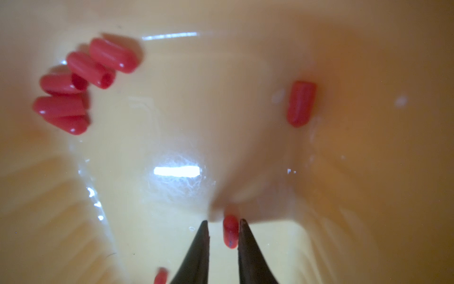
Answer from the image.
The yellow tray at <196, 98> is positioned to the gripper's left.
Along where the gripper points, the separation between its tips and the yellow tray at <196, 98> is 1.5cm.
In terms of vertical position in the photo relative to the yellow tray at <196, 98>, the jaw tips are further down.
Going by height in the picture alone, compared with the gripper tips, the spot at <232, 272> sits lower.
